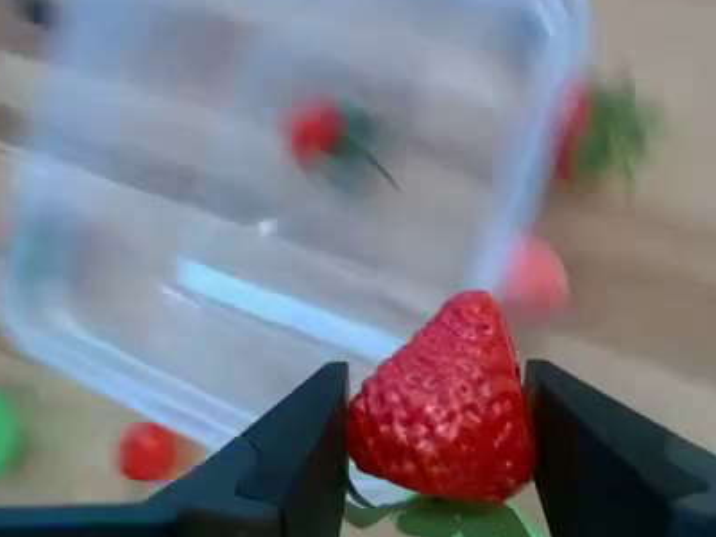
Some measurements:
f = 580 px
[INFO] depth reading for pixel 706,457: 6.5 centimeters.
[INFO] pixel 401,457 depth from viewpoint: 8.5 centimeters.
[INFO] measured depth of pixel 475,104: 23.1 centimeters.
